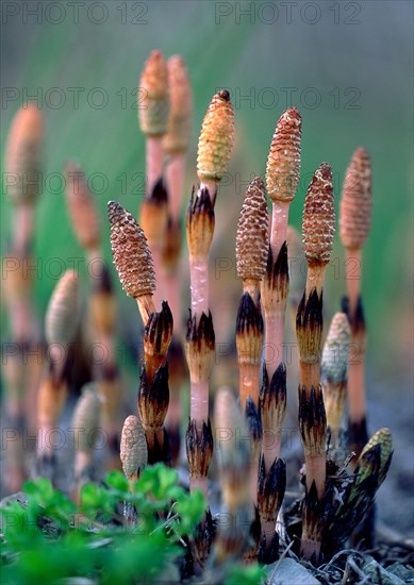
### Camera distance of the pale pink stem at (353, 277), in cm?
approx. 48 centimeters

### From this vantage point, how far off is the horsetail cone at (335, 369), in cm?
approx. 46 centimeters

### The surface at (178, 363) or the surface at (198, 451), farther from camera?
the surface at (178, 363)

